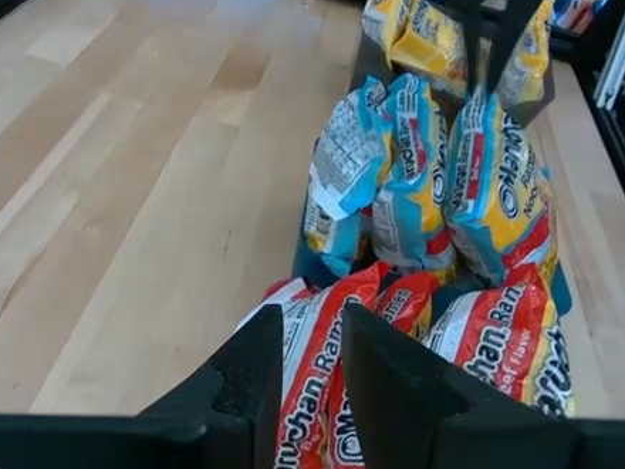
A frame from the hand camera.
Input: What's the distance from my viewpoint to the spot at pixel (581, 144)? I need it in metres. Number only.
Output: 0.59
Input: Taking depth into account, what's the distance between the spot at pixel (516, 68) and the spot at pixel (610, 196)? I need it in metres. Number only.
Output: 0.19
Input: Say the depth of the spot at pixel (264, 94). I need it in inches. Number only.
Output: 19
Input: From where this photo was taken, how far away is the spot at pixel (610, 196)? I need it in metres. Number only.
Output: 0.53
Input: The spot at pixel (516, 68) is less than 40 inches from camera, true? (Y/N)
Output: Y
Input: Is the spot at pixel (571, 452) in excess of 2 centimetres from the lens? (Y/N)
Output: Y
